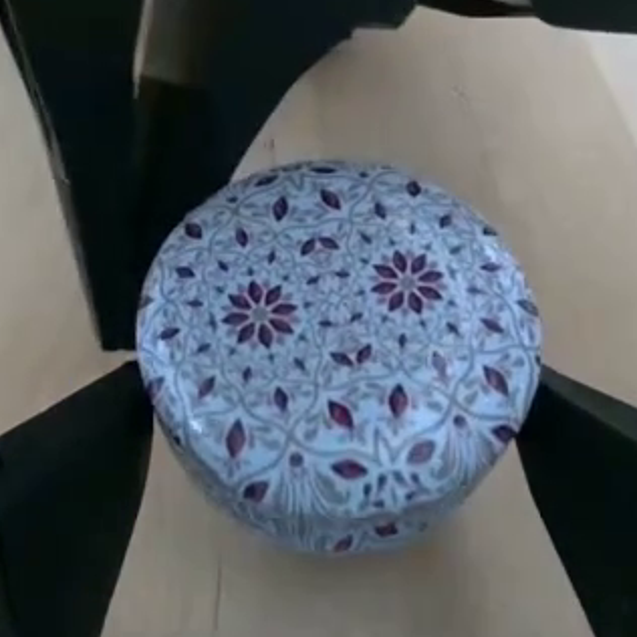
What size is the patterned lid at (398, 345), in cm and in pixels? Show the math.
Actual size ≈ 5.4 cm
Edges: (140, 325), (538, 357)
Apparent size = √((538 - 140)² + (357 - 325)²) = 399 px
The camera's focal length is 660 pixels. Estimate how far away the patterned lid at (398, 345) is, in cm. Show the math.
Distance from the camera = focal length × actual size / apparent size = 660 × 5.4 / 399 = 8.9 cm
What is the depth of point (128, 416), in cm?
9.0
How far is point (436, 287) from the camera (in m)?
0.092
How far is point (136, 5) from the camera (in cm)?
8.9
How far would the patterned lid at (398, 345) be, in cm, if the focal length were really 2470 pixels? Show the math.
Distance from the camera = focal length × actual size / apparent size = 2470 × 5.4 / 399 = 33.4 cm
